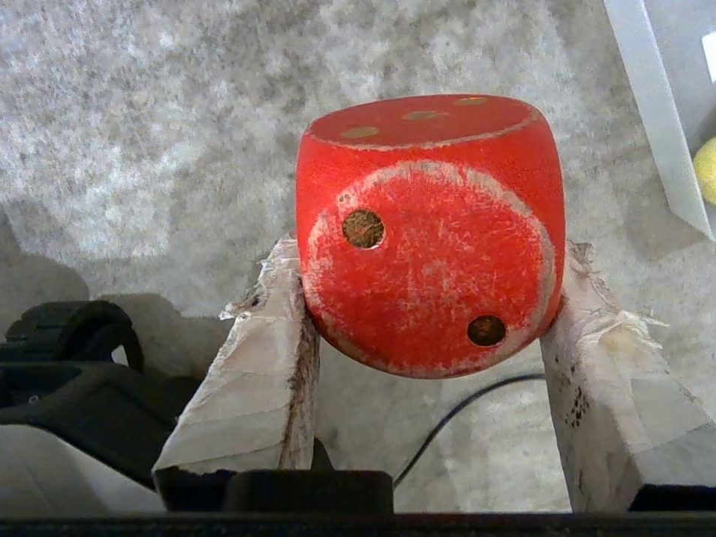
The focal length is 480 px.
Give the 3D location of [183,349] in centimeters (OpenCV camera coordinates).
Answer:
(-19.0, 8.9, 54.0)

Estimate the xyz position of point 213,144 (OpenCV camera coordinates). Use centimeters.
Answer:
(-14.0, -12.0, 47.8)

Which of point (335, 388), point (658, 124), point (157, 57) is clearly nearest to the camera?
point (658, 124)

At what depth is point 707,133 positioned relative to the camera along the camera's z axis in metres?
0.426

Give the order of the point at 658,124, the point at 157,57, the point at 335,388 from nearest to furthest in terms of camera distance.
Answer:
the point at 658,124, the point at 157,57, the point at 335,388

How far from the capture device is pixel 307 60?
449mm

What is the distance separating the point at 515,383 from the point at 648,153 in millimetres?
266

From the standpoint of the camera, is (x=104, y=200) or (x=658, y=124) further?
(x=104, y=200)

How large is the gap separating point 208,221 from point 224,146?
7.7 cm

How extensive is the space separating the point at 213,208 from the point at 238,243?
0.139 feet

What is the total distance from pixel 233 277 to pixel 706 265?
1.577 ft

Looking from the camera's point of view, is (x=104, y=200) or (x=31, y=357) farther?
(x=104, y=200)

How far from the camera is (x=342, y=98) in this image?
1.489ft

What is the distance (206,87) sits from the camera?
1.525 feet

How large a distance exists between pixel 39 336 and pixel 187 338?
14.1cm

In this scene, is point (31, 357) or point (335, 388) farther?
point (335, 388)

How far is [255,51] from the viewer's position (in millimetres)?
452

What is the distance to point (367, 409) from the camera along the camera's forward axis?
0.535 metres

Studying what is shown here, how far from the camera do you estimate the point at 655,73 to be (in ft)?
1.194

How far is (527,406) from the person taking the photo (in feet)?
1.697

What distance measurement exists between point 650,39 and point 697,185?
12.1 centimetres

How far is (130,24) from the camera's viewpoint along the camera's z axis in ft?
1.503

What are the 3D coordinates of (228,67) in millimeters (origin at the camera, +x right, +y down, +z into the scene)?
(-120, -188, 458)
